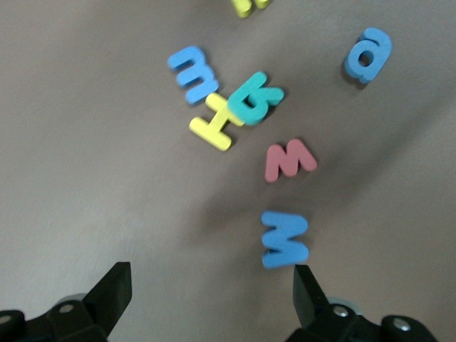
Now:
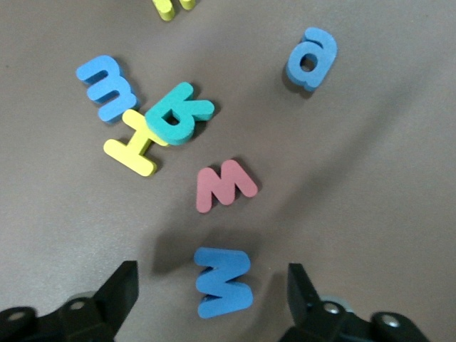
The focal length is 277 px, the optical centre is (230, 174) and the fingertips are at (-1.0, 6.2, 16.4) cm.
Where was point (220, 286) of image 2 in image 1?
[281, 243]
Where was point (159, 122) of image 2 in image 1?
[239, 106]
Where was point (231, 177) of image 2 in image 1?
[295, 153]
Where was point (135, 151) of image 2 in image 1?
[216, 129]
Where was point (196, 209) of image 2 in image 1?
[264, 179]
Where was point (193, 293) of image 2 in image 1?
[258, 247]
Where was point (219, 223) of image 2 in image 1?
[282, 191]
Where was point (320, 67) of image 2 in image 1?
[375, 62]
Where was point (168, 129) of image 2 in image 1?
[246, 111]
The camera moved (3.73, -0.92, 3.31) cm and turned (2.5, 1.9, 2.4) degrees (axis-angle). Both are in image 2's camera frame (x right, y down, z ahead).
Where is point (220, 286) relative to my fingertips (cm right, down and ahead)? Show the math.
Match in image 1: (281, 243)
Lens distortion: small
Corrected for the turn = (281, 243) rotated by (-2.5, -1.9, -2.4) degrees = (275, 254)
Shift in x = 275 - 220 = 55 px
Pixels from centre = 275 - 230 = 45 px
Depth = (focal length * move right - pixels from centre * move ahead) / shift = (277 * 3.73 - 45 * 3.31) / 55 = (1033.21 - 148.95) / 55 = 884.26 / 55 = 16.1 cm
Right of the camera = (x - centre x) * depth / focal length = (220 - 230) * 16.1 / 277 = -0.6 cm
Down from the camera = (y - centre y) * depth / focal length = (286 - 174) * 16.1 / 277 = 6.5 cm
From the fingertips = (right, down, depth) - fingertips = (-0.6, 6.5, 16.1) - (-1.0, 6.2, 16.4) = (0.4, 0.3, -0.3) cm
Between the fingers? yes
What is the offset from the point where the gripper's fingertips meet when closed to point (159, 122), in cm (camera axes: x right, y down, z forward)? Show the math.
Match in image 1: (239, 106)
Lens distortion: small
Corrected for the turn = (239, 106) rotated by (-2.5, -1.9, -2.4) degrees = (227, 119)
Shift in x = 227 - 159 = 68 px
Pixels from centre = 227 - 230 = -3 px
Depth = (focal length * move right - pixels from centre * move ahead) / shift = (277 * 3.73 - (-3) * 3.31) / 68 = (1033.21 - (-9.93)) / 68 = 1043.14 / 68 = 15.3 cm
Right of the camera = (x - centre x) * depth / focal length = (159 - 230) * 15.3 / 277 = -3.9 cm
Down from the camera = (y - centre y) * depth / focal length = (122 - 174) * 15.3 / 277 = -2.9 cm
From the fingertips = (right, down, depth) - fingertips = (-3.9, -2.9, 15.3) - (-1.0, 6.2, 16.4) = (-2.9, -9.1, -1.1) cm
Between the fingers? no
